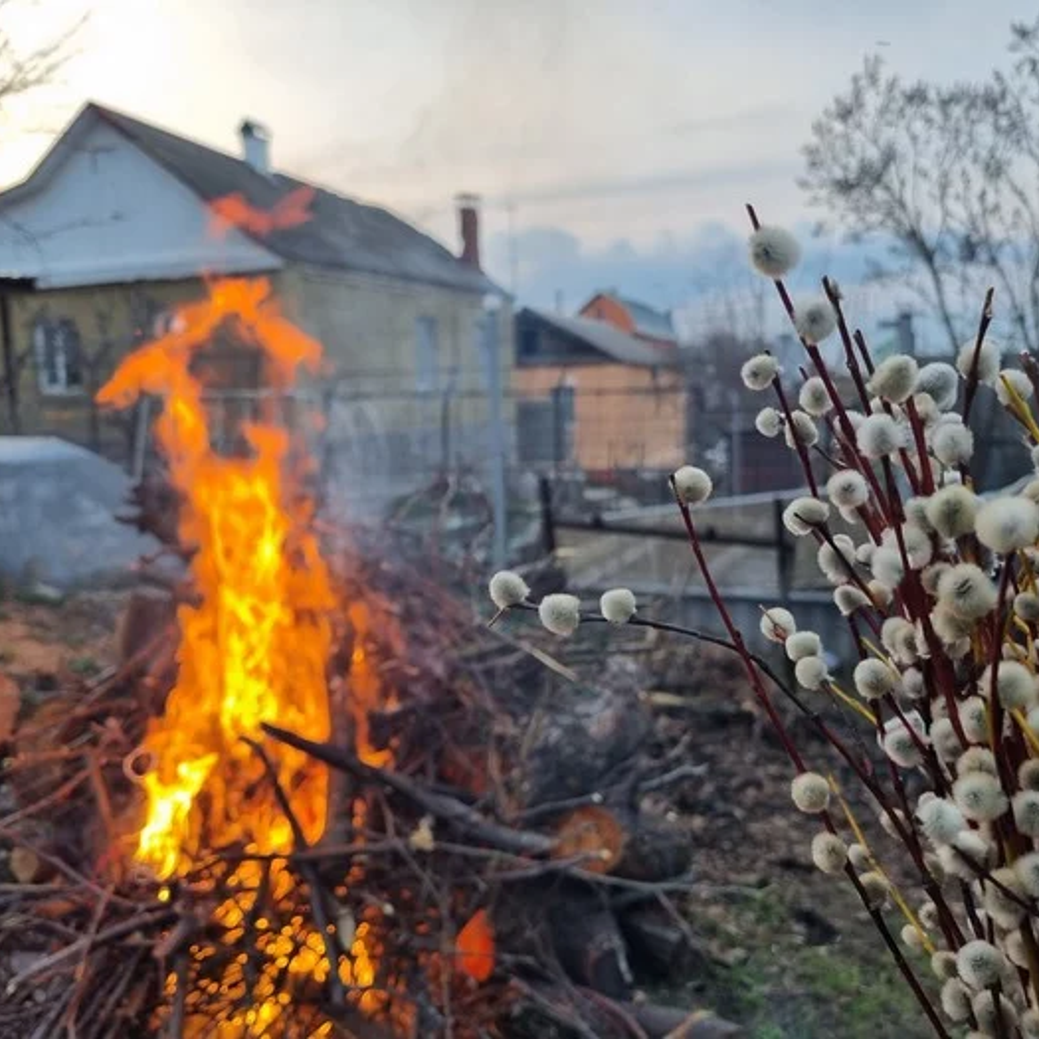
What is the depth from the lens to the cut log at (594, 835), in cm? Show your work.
Edges: (555, 839), (627, 839)
Real span across the line of sight ≈ 19.6 cm
Span in pixels = 627 - 555 = 72 px
Focal length ≈ 1040 px
Depth = focal length × real span / span in pixels = 1040 × 19.6 / 72 = 283.1 cm
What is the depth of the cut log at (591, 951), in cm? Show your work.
Edges: (584, 892), (608, 996)
Real span across the line of sight ≈ 28.1 cm
Span in pixels = √((608 - 584)² + (996 - 892)²) = 107 px
Depth = focal length × real span / span in pixels = 1040 × 28.1 / 107 = 273.1 cm
